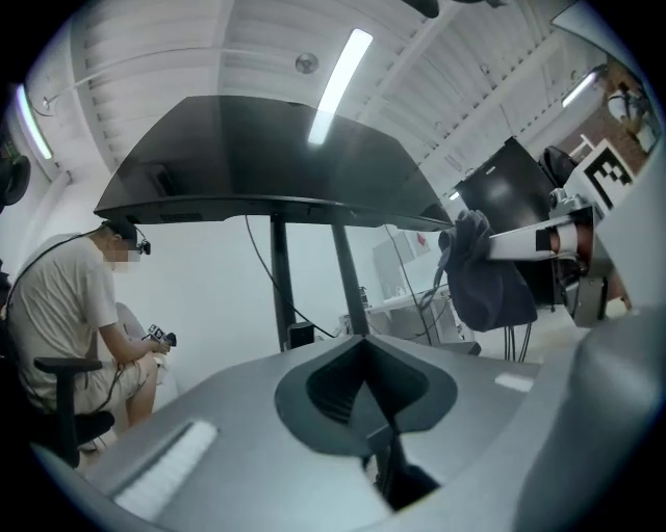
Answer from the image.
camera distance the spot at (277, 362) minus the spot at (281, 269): -26.9 centimetres
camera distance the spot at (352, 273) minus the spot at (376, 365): 32.2 centimetres
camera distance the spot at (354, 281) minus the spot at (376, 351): 31.6 centimetres
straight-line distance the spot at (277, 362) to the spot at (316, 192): 32.1 centimetres
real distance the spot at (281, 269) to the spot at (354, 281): 18.1 centimetres
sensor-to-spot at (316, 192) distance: 32.1 centimetres
